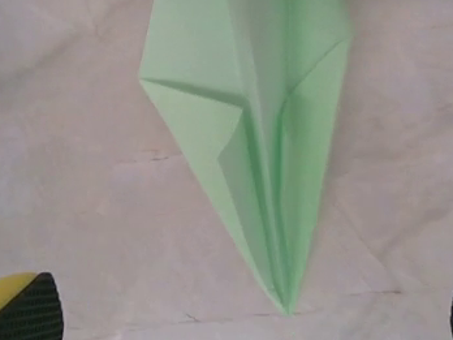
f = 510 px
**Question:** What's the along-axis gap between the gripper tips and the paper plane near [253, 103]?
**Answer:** 15.2 cm

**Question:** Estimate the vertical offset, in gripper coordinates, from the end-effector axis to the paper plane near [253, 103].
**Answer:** down: 3.5 cm

